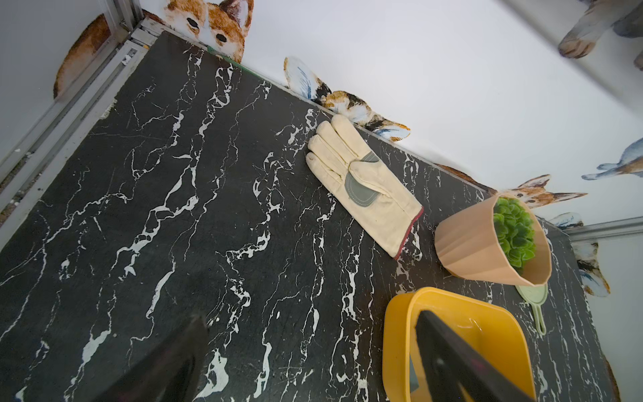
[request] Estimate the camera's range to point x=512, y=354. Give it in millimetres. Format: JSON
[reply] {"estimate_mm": 367}
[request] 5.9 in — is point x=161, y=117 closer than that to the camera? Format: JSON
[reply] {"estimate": false}
